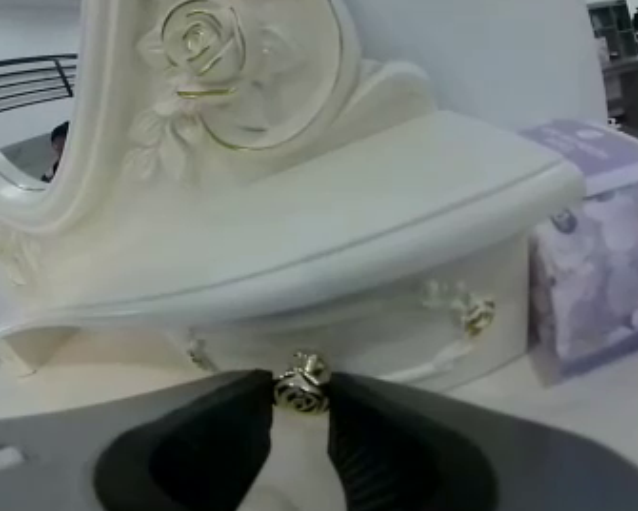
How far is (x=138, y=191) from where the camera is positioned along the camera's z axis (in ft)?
0.753

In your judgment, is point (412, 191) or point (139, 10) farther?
point (139, 10)

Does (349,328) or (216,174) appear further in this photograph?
(216,174)

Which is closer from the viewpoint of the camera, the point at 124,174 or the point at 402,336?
the point at 402,336

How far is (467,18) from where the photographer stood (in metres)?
0.147

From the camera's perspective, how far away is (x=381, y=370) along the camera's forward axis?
11.8cm

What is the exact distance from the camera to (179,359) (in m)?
0.224

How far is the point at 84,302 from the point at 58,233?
242 millimetres

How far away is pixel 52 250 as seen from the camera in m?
0.301

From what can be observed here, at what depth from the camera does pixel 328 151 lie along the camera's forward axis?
0.183m

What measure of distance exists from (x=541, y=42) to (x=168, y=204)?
12.88 inches

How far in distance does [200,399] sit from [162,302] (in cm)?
3.5

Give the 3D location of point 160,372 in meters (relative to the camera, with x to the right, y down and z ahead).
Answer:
(-0.133, 0.102, 0.217)

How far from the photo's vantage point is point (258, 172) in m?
0.201

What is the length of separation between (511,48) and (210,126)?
0.222 meters

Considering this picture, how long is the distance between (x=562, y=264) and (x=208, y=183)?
22.5cm

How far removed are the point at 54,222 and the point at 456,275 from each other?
389mm

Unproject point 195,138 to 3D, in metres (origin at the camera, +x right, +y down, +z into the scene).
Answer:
(-0.093, -0.087, 0.193)

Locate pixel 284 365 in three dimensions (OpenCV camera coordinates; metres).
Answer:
(-0.015, 0.048, 0.122)

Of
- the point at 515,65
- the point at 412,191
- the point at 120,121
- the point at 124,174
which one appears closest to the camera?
the point at 412,191

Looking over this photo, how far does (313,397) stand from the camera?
0.345ft

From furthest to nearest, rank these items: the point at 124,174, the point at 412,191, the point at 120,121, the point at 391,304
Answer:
1. the point at 124,174
2. the point at 120,121
3. the point at 391,304
4. the point at 412,191

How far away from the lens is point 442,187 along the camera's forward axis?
0.231 ft
